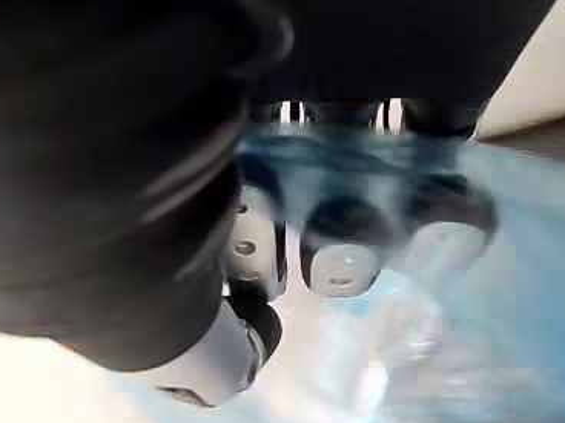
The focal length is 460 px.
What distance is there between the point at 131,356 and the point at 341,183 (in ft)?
0.188

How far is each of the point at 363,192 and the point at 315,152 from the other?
1.4 cm

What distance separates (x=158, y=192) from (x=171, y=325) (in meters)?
0.024

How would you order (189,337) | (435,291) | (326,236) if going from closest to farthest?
1. (189,337)
2. (326,236)
3. (435,291)

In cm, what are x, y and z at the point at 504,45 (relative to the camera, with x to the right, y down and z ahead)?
(3.3, -2.4, 7.0)

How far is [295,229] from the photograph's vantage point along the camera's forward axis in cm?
10.4

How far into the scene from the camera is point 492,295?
0.668 feet

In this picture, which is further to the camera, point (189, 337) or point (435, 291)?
point (435, 291)

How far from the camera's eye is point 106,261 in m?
0.059

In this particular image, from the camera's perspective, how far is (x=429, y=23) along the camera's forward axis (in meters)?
0.067

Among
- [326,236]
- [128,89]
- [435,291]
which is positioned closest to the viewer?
[128,89]

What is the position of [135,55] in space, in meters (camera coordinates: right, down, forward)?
(-0.015, -0.016, 0.051)

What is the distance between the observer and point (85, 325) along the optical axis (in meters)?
0.063

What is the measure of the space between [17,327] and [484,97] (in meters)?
0.080

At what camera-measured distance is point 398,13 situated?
0.065m

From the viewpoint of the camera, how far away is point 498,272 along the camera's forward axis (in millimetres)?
200

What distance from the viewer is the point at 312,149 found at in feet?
0.343

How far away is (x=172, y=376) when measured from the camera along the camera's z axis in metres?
0.082

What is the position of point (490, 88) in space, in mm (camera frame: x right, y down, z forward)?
(34, -20, 78)

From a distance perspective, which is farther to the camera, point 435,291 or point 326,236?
point 435,291

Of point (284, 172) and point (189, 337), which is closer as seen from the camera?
point (189, 337)

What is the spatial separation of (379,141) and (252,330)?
2.03 inches
